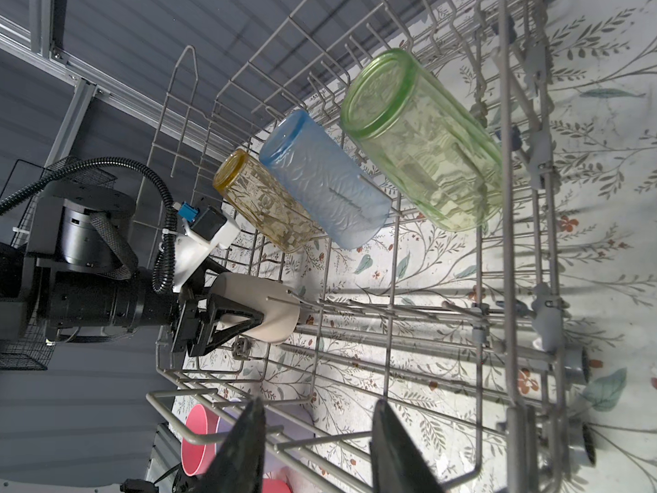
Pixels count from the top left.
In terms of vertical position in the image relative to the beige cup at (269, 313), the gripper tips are further down.
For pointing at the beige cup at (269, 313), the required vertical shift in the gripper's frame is down.
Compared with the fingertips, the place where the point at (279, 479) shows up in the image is lower.
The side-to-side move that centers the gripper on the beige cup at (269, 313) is 6 centimeters left.
